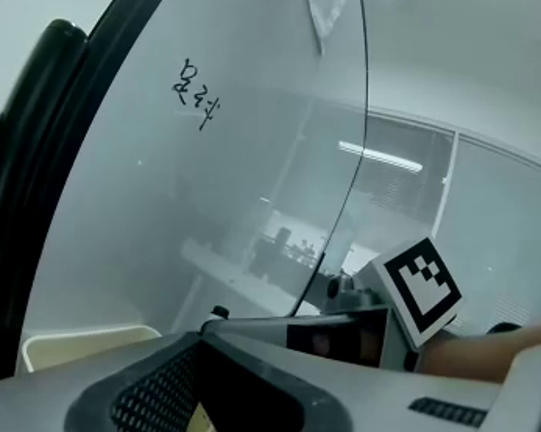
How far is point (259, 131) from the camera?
0.784 ft

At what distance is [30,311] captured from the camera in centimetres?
8.2

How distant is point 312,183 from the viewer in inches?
20.01

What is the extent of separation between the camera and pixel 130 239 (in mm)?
137

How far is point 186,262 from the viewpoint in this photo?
0.20 meters

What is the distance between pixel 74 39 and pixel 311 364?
153mm

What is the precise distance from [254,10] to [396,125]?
2075 mm

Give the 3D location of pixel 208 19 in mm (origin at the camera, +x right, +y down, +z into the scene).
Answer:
(-33, -134, 129)

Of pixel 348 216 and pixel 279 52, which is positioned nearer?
pixel 279 52

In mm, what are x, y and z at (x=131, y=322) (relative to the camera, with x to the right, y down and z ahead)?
(-113, 93, 166)

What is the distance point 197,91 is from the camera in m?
0.15

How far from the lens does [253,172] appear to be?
25.7cm

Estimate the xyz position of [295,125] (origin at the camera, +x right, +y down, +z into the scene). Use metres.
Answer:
(0.037, -0.122, 0.319)

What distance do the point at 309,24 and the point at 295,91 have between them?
0.09 meters

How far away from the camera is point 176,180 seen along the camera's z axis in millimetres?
159

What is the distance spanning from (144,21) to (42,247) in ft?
0.44

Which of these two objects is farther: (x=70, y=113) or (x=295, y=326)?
(x=295, y=326)

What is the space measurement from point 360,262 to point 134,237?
1.85m

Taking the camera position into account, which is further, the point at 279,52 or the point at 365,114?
the point at 365,114

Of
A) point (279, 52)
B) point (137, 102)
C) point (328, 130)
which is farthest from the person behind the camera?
point (328, 130)

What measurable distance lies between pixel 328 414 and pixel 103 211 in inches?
5.40

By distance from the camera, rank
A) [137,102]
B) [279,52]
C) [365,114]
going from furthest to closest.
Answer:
[365,114], [279,52], [137,102]

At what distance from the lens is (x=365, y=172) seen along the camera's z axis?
190.0 centimetres
